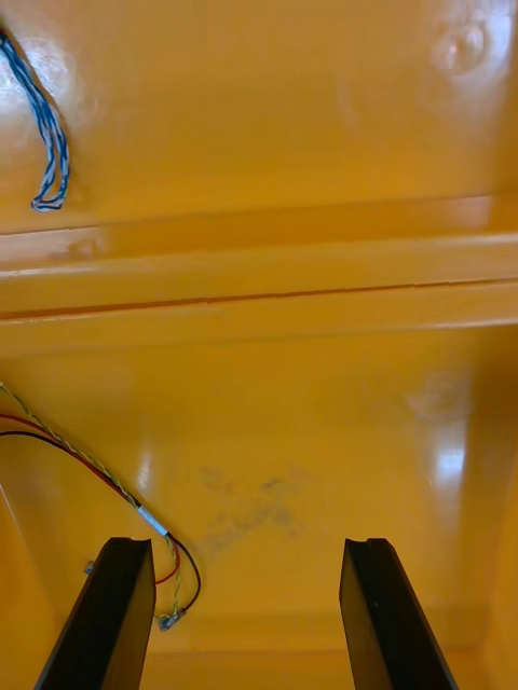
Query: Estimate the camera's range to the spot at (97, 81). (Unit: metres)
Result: 0.168 m
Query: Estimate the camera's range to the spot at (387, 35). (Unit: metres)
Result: 0.161 m
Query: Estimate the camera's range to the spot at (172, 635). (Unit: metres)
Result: 0.301 m
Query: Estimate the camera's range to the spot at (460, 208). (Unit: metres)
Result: 0.177 m
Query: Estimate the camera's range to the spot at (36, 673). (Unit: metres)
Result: 0.280 m
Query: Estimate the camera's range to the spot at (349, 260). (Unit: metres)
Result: 0.130 m
